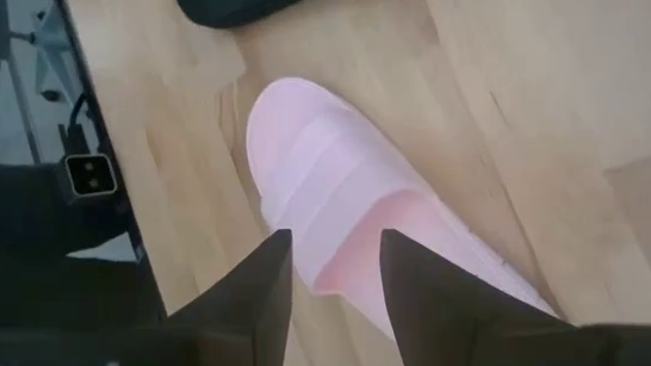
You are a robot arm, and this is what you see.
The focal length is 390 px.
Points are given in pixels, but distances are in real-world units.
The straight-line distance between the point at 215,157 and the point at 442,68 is 8 in.
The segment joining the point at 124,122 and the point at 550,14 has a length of 15 in.
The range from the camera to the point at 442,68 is 9 in.
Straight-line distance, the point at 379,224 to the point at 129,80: 12 in.
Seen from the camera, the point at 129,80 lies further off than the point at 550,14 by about 7 in.
